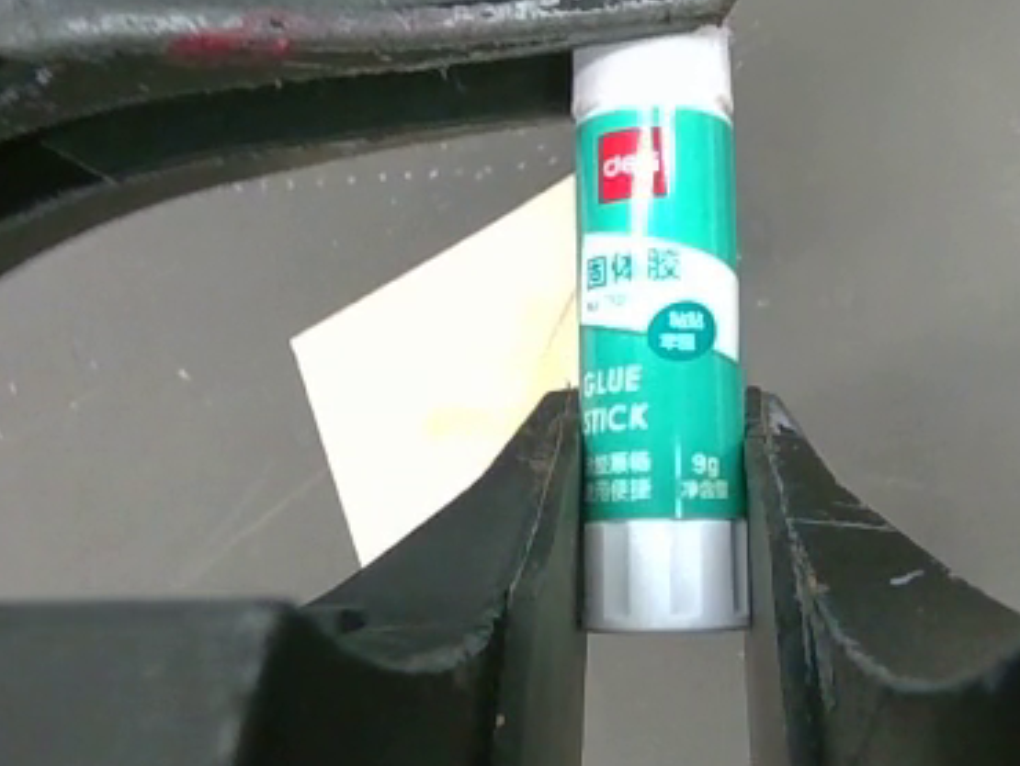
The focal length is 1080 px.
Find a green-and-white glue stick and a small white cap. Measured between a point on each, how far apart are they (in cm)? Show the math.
Green-and-white glue stick: at (663, 392), depth: about 11.9 cm
Small white cap: at (657, 571), depth: about 11.9 cm
Offset across the image: about 2.0 cm
Depth offset = 11.9 - 11.9 = 0.0 cm
Straight-line distance = sqrt(offset across the image^2 + depth offset^2) = sqrt(2.0^2 + 0.0^2) = 2.0 cm
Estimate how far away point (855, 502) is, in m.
0.102
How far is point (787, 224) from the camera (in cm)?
34.6
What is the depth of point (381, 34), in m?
0.113
